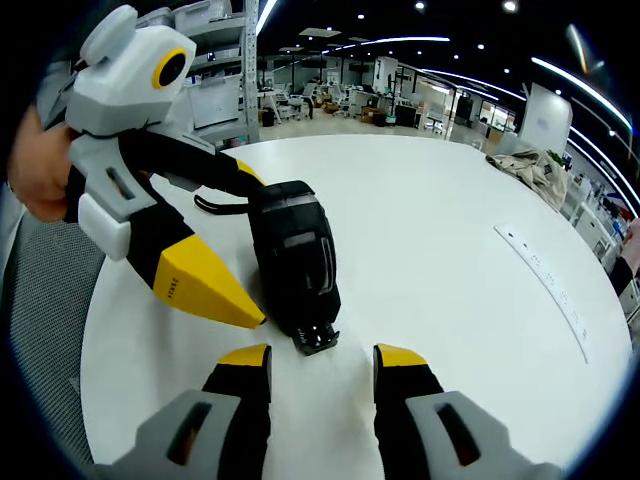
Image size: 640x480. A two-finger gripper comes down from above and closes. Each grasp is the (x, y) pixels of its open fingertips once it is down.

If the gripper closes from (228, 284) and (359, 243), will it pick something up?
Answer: No

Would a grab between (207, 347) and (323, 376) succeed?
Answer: No

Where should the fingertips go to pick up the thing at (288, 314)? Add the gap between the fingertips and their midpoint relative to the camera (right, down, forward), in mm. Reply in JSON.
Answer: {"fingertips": [[232, 252], [338, 229]], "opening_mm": 73, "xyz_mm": [-24, -4, 136]}

